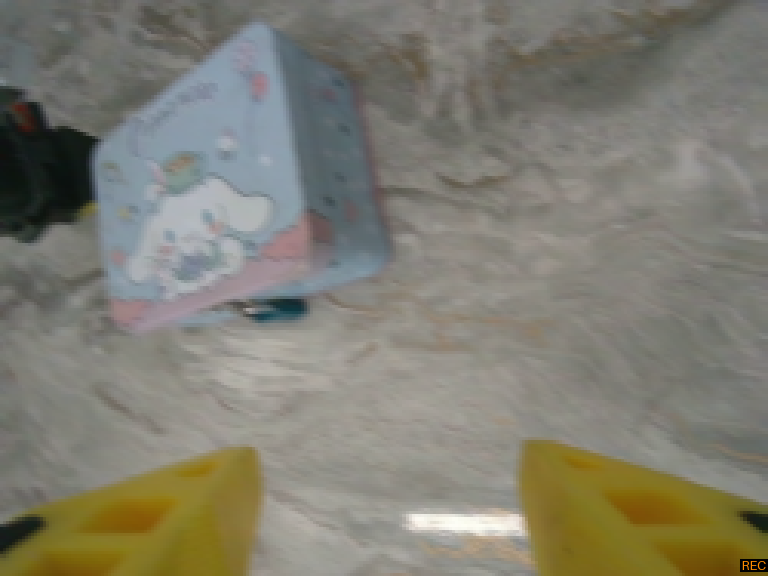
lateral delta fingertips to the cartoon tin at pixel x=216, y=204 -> Looks like 91mm left.
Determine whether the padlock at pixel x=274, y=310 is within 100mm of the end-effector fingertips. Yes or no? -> No.
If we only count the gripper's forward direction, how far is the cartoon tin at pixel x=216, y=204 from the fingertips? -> The cartoon tin at pixel x=216, y=204 is 171mm ahead.
